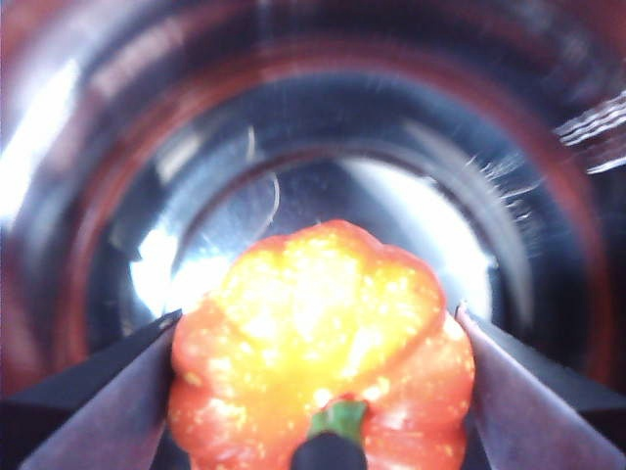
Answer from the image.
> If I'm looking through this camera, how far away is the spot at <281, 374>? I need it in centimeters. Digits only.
10.0
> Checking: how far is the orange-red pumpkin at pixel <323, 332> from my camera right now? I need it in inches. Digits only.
3.9
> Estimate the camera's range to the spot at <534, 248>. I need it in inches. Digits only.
7.0
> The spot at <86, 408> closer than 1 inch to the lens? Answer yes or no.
no
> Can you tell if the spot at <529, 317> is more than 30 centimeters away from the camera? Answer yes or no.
no
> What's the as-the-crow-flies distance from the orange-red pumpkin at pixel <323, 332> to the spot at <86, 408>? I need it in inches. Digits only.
2.0
